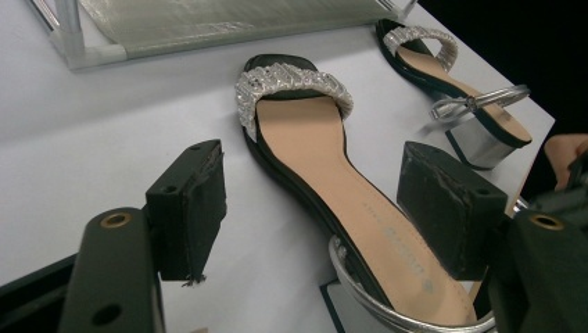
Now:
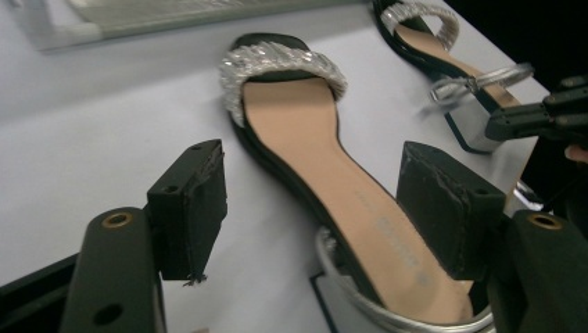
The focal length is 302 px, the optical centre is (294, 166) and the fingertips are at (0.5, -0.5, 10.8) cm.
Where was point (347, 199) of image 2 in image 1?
[356, 210]
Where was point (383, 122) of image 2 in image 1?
[387, 139]
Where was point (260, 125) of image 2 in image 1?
[272, 140]
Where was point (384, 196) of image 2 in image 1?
[391, 208]
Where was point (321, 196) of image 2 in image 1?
[330, 207]
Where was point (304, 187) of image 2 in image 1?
[314, 198]
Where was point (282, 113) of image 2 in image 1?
[292, 129]
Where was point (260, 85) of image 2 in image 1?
[272, 103]
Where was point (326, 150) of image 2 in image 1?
[335, 164]
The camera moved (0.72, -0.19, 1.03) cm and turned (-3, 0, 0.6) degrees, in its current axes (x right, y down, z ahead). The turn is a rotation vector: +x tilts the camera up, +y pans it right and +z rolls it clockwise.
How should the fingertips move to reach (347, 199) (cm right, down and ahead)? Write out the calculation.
Same point in image 1: (356, 210)
Lens distortion: small
Corrected for the turn = (356, 210) rotated by (3, 0, -0.6) degrees = (356, 193)
Shift in x = 356 - 347 = 9 px, too small to triangulate
Depth: about 16.6 cm
Right of the camera = (x - centre x) * depth / focal length = (347 - 294) * 16.6 / 302 = 2.9 cm
Down from the camera = (y - centre y) * depth / focal length = (199 - 166) * 16.6 / 302 = 1.8 cm
Offset = (right, down, depth) - fingertips = (2.9, 1.8, 16.6) - (0.5, -0.5, 10.8) = (2.4, 2.3, 5.8) cm
Between the fingers? no
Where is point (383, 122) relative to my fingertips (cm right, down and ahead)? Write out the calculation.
Same point in image 1: (387, 139)
Lens distortion: small
Corrected for the turn = (387, 139) rotated by (3, 0, -0.6) degrees = (387, 122)
Shift in x = 387 - 383 = 4 px, too small to triangulate
Depth: about 27.6 cm
Right of the camera = (x - centre x) * depth / focal length = (383 - 294) * 27.6 / 302 = 8.1 cm
Down from the camera = (y - centre y) * depth / focal length = (122 - 166) * 27.6 / 302 = -4.0 cm
Offset = (right, down, depth) - fingertips = (8.1, -4.0, 27.6) - (0.5, -0.5, 10.8) = (7.6, -3.5, 16.8) cm
Between the fingers? no
